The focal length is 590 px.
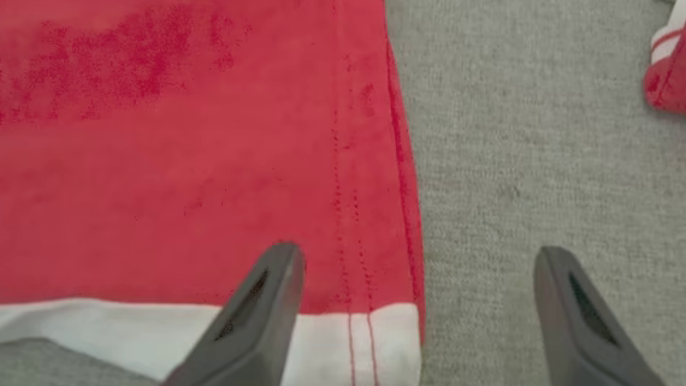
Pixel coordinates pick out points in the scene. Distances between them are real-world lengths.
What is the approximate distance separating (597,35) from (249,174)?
5.12 inches

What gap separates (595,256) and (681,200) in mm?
35

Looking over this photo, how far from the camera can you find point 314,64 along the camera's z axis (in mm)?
192

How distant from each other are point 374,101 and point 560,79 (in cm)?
6.4

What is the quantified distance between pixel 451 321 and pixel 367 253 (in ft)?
0.092

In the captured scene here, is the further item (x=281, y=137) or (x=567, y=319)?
(x=281, y=137)

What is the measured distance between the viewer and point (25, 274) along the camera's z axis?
16.3cm

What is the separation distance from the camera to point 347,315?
0.147m

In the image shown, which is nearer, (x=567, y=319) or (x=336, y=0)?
(x=567, y=319)

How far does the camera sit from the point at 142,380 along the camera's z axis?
153 mm

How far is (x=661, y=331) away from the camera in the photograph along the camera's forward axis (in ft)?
0.476

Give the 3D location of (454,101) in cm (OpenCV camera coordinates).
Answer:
(3.6, -2.9, 18.7)

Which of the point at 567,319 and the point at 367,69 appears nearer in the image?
the point at 567,319

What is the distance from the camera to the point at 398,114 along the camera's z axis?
0.594 ft

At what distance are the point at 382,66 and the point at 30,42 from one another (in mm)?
104

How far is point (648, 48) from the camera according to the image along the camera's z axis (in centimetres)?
19.6

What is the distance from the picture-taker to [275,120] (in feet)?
0.598

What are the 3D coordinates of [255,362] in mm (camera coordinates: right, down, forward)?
(-12, 24, 86)

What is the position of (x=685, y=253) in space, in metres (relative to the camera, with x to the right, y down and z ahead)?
(0.095, 0.017, 0.155)

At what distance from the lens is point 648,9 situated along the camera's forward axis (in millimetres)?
208

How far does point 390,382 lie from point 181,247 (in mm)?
66
